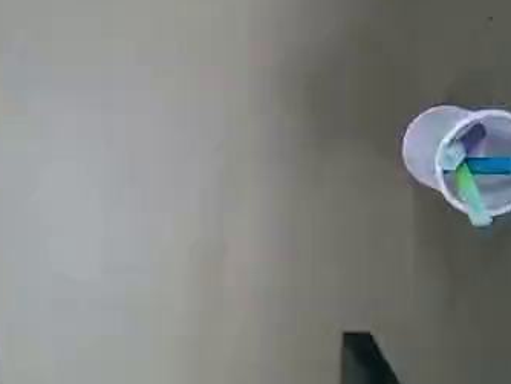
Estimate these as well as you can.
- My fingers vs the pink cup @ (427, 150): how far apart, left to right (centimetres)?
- Around 20.3 cm to the right.
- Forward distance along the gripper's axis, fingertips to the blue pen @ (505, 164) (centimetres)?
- 35.5 cm or so.
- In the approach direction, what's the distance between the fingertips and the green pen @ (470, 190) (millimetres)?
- 350 mm more.
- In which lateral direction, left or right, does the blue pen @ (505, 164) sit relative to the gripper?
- From what I can see, right.
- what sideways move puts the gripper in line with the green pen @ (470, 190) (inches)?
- Probably 9.1 in to the right.
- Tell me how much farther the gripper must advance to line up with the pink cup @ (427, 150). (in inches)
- Approximately 14.9 in.
